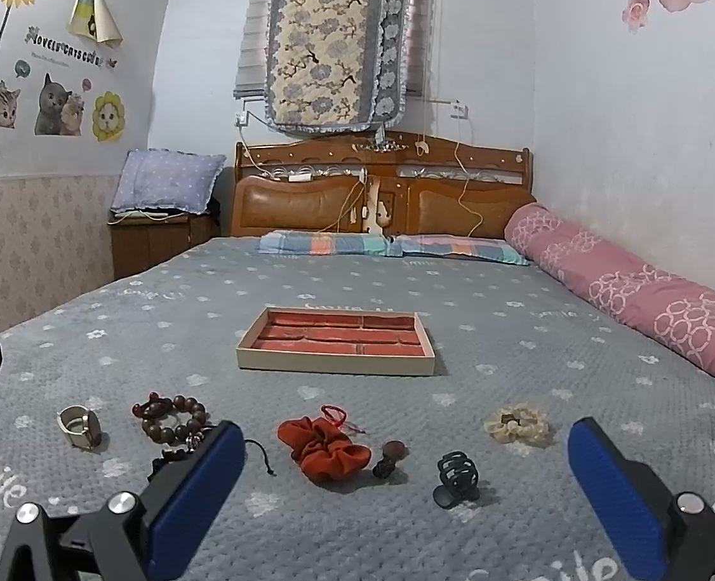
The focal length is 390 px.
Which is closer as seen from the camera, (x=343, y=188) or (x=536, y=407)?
(x=536, y=407)

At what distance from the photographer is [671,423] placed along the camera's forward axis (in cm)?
41.4

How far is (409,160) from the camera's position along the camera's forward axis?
2.225 metres

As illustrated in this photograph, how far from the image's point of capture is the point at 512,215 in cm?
207.1

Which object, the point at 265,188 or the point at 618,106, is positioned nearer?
the point at 618,106

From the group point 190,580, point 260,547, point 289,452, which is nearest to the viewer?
point 190,580

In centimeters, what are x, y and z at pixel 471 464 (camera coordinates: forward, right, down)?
(34.6, 10.9, 17.1)

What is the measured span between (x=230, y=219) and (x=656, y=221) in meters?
2.186

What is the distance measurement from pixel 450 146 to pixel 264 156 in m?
1.127

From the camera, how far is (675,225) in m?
0.942

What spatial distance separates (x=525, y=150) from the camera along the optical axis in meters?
2.159

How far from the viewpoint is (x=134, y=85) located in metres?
2.012

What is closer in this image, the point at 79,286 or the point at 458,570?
the point at 458,570

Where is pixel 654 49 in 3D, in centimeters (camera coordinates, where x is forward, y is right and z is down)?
(90.3, 103.4, -90.8)

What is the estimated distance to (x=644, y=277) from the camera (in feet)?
3.179

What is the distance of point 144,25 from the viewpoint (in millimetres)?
1890

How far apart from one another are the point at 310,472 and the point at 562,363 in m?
0.527

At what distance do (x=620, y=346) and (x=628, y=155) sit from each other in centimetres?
92.6

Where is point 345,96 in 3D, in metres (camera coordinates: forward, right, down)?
(2.128, -0.099, -1.152)

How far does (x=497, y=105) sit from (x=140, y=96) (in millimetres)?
2342

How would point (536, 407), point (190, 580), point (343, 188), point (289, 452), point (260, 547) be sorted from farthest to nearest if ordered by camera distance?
point (343, 188)
point (536, 407)
point (289, 452)
point (260, 547)
point (190, 580)

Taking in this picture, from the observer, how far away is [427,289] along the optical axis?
1.230 meters

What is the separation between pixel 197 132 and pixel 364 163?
45.16 inches
